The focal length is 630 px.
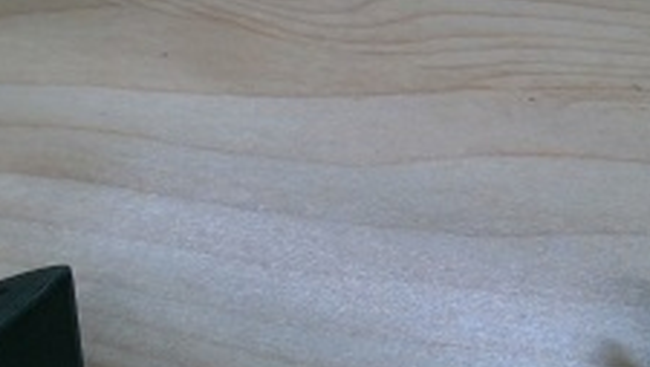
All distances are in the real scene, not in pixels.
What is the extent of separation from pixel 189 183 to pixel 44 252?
38mm

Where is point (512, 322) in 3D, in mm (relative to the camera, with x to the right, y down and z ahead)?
(42, 31, 140)

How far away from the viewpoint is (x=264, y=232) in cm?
15.1

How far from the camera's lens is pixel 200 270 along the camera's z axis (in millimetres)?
145

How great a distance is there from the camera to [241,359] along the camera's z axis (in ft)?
0.44

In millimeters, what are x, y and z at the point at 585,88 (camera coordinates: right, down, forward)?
(71, -26, 175)

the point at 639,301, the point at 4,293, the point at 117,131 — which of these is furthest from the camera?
the point at 117,131

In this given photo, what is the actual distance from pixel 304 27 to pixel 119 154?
0.06 meters

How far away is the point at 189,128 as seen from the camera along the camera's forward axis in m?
0.17

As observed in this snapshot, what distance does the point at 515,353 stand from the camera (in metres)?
0.14

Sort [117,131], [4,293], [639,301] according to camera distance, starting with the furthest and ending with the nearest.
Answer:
1. [117,131]
2. [639,301]
3. [4,293]

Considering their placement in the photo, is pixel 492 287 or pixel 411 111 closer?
pixel 492 287

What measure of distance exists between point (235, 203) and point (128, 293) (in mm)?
33

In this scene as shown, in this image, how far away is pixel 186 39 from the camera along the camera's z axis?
18.2cm

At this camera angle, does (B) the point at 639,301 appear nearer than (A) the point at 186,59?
Yes

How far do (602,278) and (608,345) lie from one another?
1.6 cm

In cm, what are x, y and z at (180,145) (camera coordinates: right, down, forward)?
(-3.7, -0.9, 16.4)

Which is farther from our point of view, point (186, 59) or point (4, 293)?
point (186, 59)

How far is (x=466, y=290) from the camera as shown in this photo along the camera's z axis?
0.14 metres

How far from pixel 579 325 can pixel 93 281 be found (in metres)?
0.11

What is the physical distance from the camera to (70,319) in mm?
92

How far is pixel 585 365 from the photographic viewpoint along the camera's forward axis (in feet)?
0.44

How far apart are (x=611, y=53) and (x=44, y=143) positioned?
156 mm
